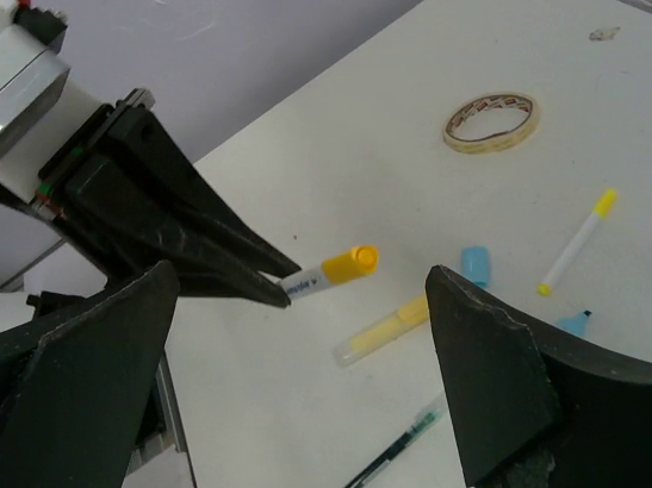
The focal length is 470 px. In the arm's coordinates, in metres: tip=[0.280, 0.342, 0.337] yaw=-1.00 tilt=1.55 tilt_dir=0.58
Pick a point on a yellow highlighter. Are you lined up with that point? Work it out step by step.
Yellow highlighter: pixel (411, 314)
Where the gripper would land if lowered vertically: (460, 461)
Error right in the picture ≈ -0.022 m
Error up in the picture ≈ 0.126 m
Picture right, in the arm's axes = (cos(yaw), sin(yaw)) = (cos(-1.00), sin(-1.00)) = (0.540, -0.841)
Picture up, in the arm's axes = (-sin(yaw), cos(yaw)) = (0.841, 0.540)
Move = error right * picture right + error up * picture up = -0.022 * (0.540, -0.841) + 0.126 * (0.841, 0.540) = (0.094, 0.087) m
Target = tip + move = (0.280, 0.342) + (0.094, 0.087) = (0.374, 0.429) m
Length of the move = sqrt(0.094^2 + 0.087^2) = 0.128 m
Lined up (within 0.02 m)? 0.128 >= 0.02, so no
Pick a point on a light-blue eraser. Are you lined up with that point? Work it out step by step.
Light-blue eraser: pixel (476, 257)
Where the gripper would land if lowered vertically: (460, 461)
Error right in the picture ≈ 0.047 m
Error up in the picture ≈ 0.171 m
Picture right, in the arm's axes = (cos(yaw), sin(yaw)) = (cos(-1.00), sin(-1.00)) = (0.540, -0.841)
Picture up, in the arm's axes = (-sin(yaw), cos(yaw)) = (0.841, 0.540)
Move = error right * picture right + error up * picture up = 0.047 * (0.540, -0.841) + 0.171 * (0.841, 0.540) = (0.169, 0.053) m
Target = tip + move = (0.280, 0.342) + (0.169, 0.053) = (0.449, 0.395) m
Length of the move = sqrt(0.169^2 + 0.053^2) = 0.177 m
Lined up (within 0.02 m)? 0.177 >= 0.02, so no
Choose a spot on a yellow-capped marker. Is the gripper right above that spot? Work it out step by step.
Yellow-capped marker: pixel (602, 207)
Where the gripper would land if lowered vertically: (460, 461)
Error right in the picture ≈ 0.168 m
Error up in the picture ≈ 0.203 m
Picture right, in the arm's axes = (cos(yaw), sin(yaw)) = (cos(-1.00), sin(-1.00)) = (0.540, -0.841)
Picture up, in the arm's axes = (-sin(yaw), cos(yaw)) = (0.841, 0.540)
Move = error right * picture right + error up * picture up = 0.168 * (0.540, -0.841) + 0.203 * (0.841, 0.540) = (0.261, -0.032) m
Target = tip + move = (0.280, 0.342) + (0.261, -0.032) = (0.541, 0.310) m
Length of the move = sqrt(0.261^2 + (-0.032)^2) = 0.263 m
Lined up (within 0.02 m)? 0.263 >= 0.02, so no
